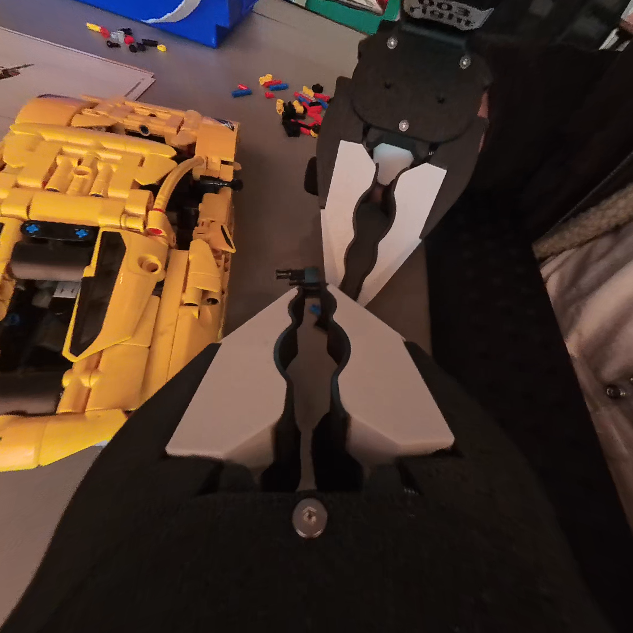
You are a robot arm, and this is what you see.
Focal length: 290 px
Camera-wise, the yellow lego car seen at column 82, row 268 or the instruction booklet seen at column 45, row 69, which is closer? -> the yellow lego car
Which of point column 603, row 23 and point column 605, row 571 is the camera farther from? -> point column 603, row 23
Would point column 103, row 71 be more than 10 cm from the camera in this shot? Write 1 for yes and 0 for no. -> 1
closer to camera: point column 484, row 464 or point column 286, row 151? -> point column 484, row 464
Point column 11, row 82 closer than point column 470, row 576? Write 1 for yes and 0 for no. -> 0
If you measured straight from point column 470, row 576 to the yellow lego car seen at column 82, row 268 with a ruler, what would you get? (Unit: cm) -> 14.2 cm
